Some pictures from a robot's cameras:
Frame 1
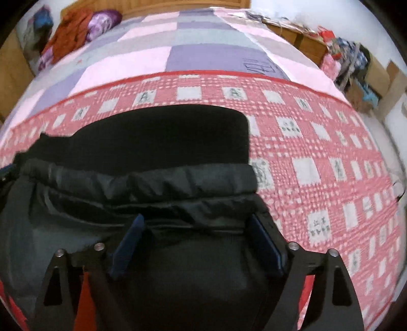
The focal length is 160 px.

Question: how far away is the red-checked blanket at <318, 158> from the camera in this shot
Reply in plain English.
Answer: I'd say 196mm.

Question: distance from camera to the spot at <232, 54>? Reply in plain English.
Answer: 348mm, roughly.

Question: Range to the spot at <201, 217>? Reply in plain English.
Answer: Its depth is about 119mm.

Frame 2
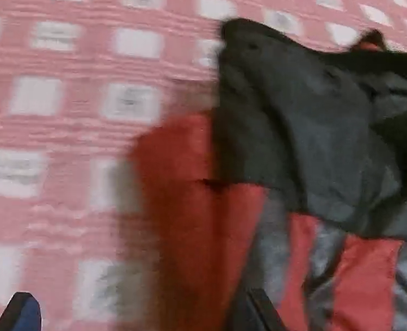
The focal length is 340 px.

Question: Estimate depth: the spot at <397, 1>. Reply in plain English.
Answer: Looks like 488mm.

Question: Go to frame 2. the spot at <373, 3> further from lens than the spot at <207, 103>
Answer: Yep

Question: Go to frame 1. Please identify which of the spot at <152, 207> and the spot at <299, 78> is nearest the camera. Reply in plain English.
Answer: The spot at <152, 207> sits closer.

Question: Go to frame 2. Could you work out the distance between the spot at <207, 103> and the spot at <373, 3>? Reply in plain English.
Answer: Best guess: 379mm.

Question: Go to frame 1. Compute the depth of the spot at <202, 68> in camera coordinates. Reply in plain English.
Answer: Estimated at 299mm.

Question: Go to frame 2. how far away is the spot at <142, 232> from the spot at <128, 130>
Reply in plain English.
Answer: Approximately 77mm.

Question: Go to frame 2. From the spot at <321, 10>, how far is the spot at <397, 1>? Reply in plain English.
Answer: roughly 224mm

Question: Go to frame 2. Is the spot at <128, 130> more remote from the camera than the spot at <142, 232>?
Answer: Yep

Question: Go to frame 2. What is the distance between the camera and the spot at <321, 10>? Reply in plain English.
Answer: About 399mm from the camera.

